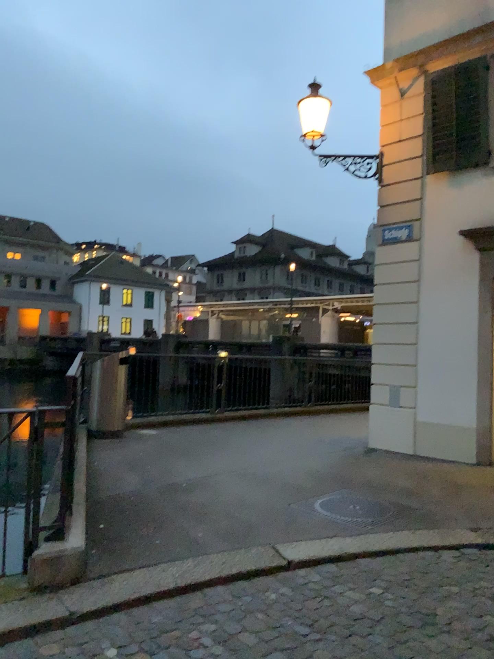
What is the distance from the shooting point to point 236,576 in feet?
11.1

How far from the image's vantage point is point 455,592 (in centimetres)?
313

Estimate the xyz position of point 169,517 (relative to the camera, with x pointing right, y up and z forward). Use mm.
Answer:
(-588, -1505, 4219)

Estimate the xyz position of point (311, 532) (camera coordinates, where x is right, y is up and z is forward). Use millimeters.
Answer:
(497, -1600, 4156)

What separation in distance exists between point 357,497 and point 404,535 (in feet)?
2.27

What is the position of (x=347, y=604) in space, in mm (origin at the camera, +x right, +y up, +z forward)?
(543, -1513, 2926)

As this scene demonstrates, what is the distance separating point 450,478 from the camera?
493 centimetres

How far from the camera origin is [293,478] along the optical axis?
4.96 metres

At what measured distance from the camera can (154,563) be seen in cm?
332

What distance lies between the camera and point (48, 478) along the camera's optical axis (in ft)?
10.9

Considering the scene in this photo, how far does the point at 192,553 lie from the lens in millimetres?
3535

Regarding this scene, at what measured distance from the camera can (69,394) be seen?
11.0 ft

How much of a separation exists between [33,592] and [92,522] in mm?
945

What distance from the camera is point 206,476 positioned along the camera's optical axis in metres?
4.89

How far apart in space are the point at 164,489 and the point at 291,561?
1.50m
